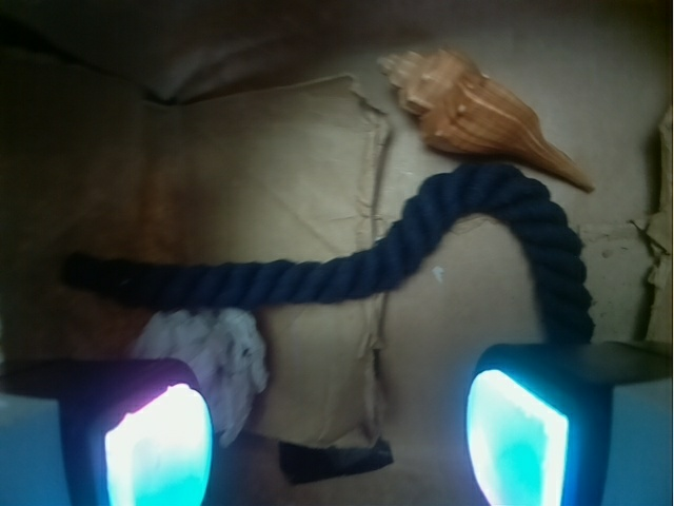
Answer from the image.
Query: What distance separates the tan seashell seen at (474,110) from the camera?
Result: approximately 0.100m
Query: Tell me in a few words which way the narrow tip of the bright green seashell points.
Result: The shell is orange-tan, not green; its tip points to the lower right.
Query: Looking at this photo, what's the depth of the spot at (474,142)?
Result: approximately 0.106m
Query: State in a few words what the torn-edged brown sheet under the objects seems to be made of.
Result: Cardboard or heavy brown paper.
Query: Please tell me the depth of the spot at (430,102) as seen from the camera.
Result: approximately 0.104m
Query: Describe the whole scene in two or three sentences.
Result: A thick, dark blue twisted rope curves across a brown, cardboard-like surface, with an orange-tan spiral seashell at the upper right. A crumpled white item lies below the rope on the left, and a small black piece lies near the bottom. Two gripper fingers with brightly glowing, bluish tips are at the lower left and right.
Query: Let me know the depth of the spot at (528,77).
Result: approximately 0.109m
